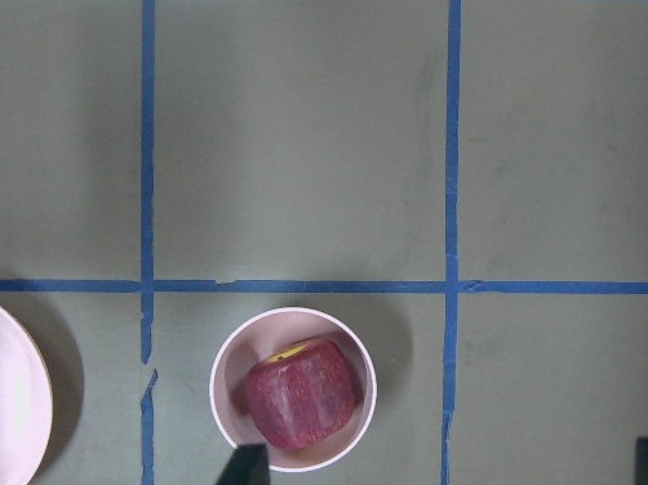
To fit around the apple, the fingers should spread 3.1 in.
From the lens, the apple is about 17.1 in away.
